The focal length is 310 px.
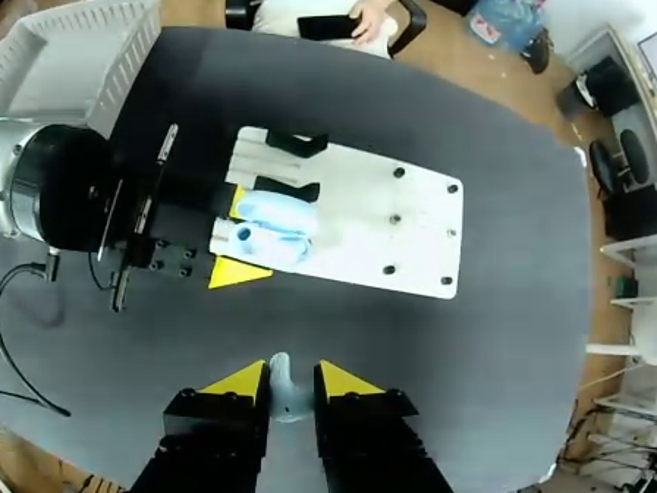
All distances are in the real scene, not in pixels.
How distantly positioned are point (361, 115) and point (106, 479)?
1.999 ft

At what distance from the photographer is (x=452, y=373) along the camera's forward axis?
1.176ft

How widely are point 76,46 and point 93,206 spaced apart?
481mm

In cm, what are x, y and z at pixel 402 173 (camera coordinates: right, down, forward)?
(9.1, -8.8, 36.4)

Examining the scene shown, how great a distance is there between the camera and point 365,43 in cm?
69.9

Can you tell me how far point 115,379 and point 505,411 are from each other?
53.9 cm

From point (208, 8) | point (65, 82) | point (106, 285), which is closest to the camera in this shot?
point (106, 285)

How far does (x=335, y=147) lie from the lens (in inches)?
14.27

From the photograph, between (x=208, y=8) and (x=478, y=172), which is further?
(x=208, y=8)

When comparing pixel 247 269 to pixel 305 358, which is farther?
pixel 305 358

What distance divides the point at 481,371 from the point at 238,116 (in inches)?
18.35

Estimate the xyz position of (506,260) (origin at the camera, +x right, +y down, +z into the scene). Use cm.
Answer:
(26.1, 1.9, 40.1)

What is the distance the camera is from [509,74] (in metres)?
1.546

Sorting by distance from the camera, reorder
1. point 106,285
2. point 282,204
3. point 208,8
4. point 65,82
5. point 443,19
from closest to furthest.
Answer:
point 282,204 < point 106,285 < point 65,82 < point 208,8 < point 443,19

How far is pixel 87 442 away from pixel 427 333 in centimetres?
46.8

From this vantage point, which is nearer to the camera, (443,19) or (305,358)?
(305,358)

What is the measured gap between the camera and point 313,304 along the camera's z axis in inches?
13.21

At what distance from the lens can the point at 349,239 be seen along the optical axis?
348 mm

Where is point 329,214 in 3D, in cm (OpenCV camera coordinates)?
(0.1, -3.5, 34.8)

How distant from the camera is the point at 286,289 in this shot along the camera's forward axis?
33.2cm

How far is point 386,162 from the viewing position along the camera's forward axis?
374 millimetres

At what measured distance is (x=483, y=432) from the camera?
35.7 centimetres

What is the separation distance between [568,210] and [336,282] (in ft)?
1.559
